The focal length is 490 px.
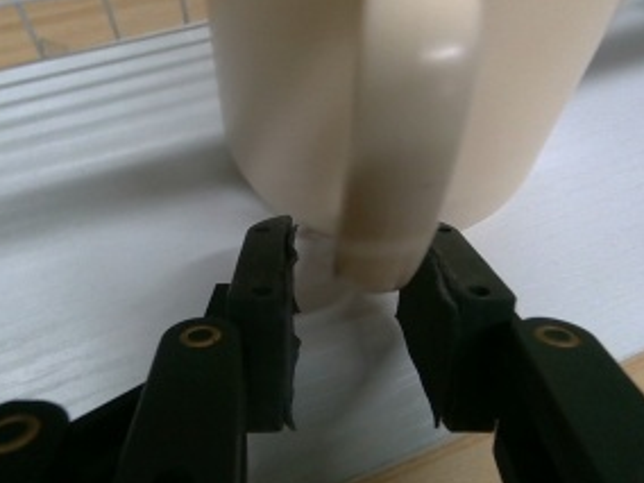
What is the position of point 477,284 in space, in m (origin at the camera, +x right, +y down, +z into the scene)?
(0.024, 0.007, 0.077)

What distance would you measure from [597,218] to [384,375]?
73 millimetres

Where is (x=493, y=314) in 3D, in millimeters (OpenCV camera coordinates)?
(25, 11, 73)

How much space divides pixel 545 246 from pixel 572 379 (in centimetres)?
7.6

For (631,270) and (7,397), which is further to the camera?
(631,270)

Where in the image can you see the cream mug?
(409, 82)

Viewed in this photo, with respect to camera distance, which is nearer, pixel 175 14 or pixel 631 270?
pixel 631 270

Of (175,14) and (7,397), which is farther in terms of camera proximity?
(175,14)

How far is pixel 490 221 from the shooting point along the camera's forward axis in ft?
0.433

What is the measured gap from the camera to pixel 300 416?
0.107 metres

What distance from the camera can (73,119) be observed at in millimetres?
145

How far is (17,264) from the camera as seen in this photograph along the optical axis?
12.0cm

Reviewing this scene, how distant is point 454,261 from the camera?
0.083 meters

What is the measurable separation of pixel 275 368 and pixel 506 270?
75 mm

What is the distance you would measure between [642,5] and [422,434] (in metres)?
0.176

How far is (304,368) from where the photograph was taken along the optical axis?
0.112 m

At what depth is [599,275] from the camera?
0.413 ft

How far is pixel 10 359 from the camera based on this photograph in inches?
4.26
